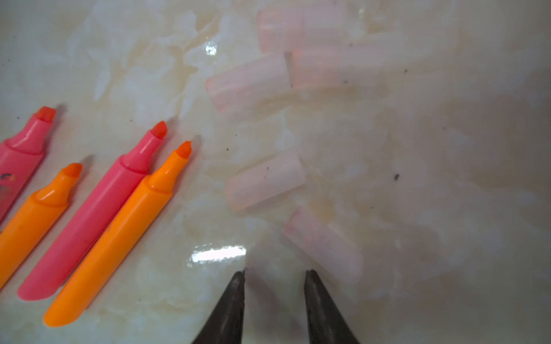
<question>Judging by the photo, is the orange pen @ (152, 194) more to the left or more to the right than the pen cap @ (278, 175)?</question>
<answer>left</answer>
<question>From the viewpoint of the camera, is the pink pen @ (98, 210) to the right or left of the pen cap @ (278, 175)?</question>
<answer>left</answer>
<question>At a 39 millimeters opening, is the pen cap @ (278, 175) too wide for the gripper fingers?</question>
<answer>No</answer>
